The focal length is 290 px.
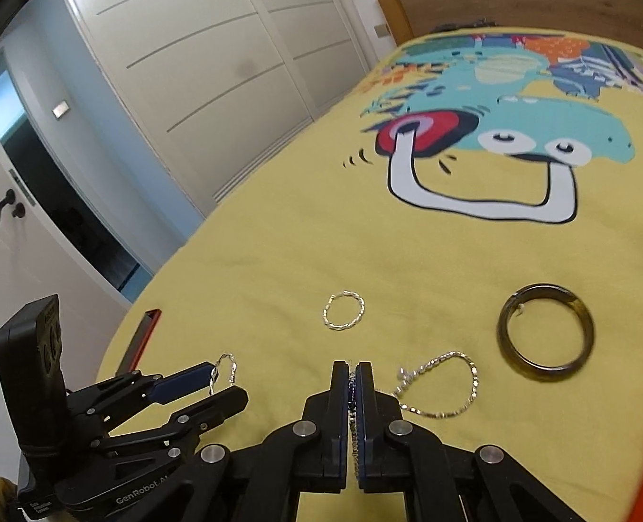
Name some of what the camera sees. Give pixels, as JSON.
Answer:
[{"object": "bangle", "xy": [545, 339]}, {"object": "silver chain", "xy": [439, 389]}]

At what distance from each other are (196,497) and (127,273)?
306.8 cm

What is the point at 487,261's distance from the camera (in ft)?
0.722

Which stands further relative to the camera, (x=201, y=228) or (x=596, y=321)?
(x=201, y=228)

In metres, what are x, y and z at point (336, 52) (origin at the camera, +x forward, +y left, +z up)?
(1.325, -0.046, 1.165)

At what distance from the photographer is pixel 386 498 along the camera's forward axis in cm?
13.8

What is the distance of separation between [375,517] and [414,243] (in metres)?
0.239

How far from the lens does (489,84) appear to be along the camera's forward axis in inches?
20.95

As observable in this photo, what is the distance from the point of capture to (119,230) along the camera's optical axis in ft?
3.874

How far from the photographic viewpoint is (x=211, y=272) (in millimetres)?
449

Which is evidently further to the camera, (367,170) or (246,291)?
(367,170)

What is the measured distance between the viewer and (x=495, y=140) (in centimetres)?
33.0

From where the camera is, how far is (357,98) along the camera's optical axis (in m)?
0.817

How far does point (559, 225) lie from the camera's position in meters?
0.203

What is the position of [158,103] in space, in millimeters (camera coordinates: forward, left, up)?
(749, 542, 529)

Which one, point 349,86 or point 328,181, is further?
point 349,86

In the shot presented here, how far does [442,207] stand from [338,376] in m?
0.243

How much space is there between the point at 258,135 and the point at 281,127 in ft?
0.423
